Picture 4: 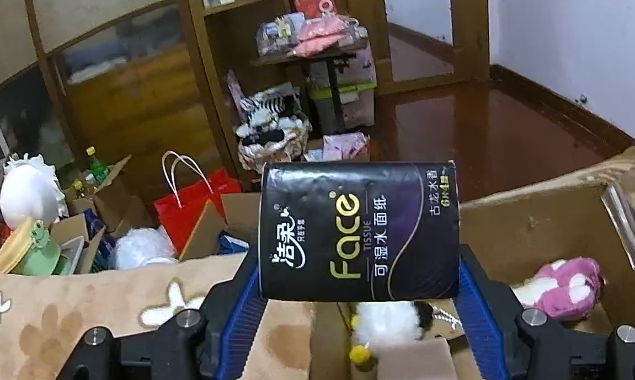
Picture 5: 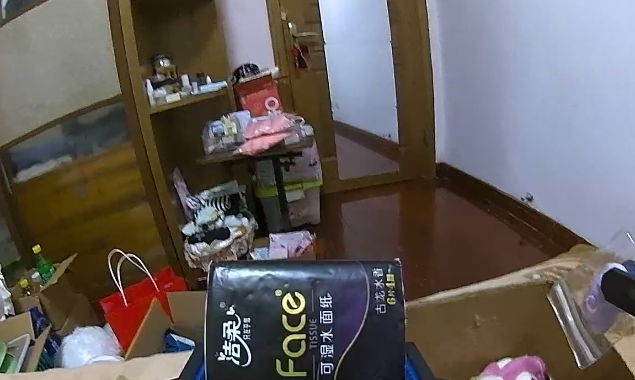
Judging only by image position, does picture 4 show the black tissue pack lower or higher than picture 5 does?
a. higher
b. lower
a
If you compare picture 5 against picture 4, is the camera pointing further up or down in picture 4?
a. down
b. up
a
